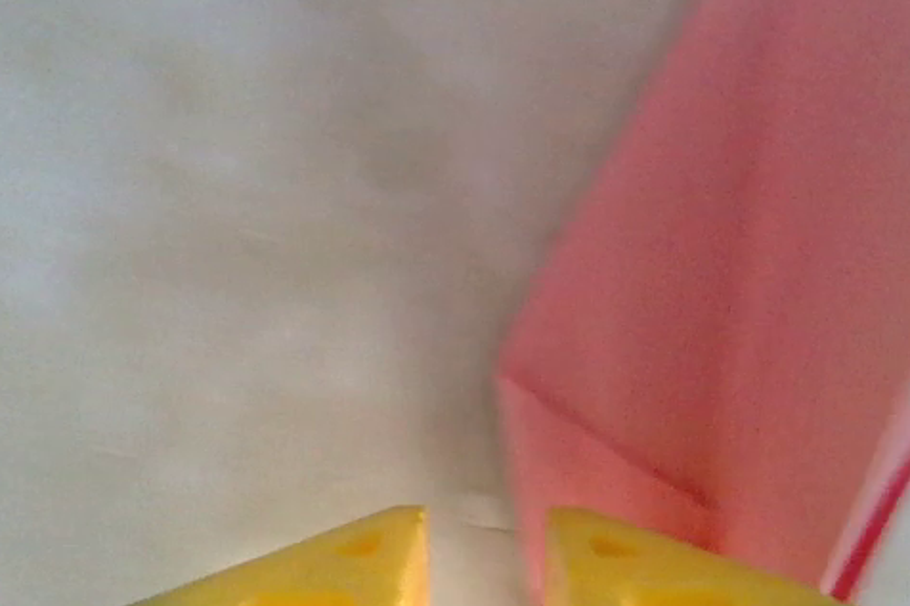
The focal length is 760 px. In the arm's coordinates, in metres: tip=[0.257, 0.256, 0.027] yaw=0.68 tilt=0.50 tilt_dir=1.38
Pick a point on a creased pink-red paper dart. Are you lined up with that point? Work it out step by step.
Creased pink-red paper dart: pixel (819, 272)
Going straight down, the gripper lands at: (433, 479)
Gap right in the picture ≈ 0.075 m
Gap up in the picture ≈ 0.026 m
Picture right, in the arm's axes = (cos(yaw), sin(yaw)) = (cos(0.68), sin(0.68)) = (0.778, 0.629)
Picture up, in the arm's axes = (-sin(yaw), cos(yaw)) = (-0.629, 0.778)
Move = gap right × picture right + gap up × picture up = 0.075 × (0.778, 0.629) + 0.026 × (-0.629, 0.778) = (0.042, 0.067) m
New position = tip + move = (0.257, 0.256) + (0.042, 0.067) = (0.299, 0.323) m
Length of the move = √(0.042² + 0.067²) = 0.079 m
Lined up (within 0.02 m)? 0.079 ≥ 0.02, so no
